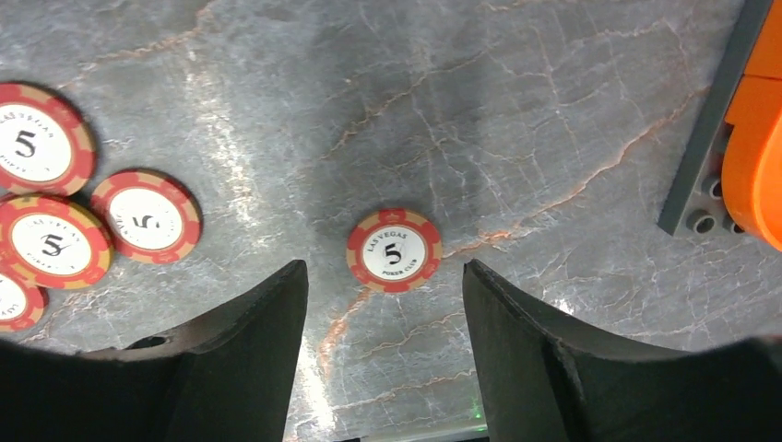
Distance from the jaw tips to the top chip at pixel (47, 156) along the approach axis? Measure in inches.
About 1 in.
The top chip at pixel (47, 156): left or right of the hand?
Left.
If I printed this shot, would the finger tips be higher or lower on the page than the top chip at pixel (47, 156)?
Lower.
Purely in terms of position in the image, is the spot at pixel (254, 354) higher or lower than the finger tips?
Lower.
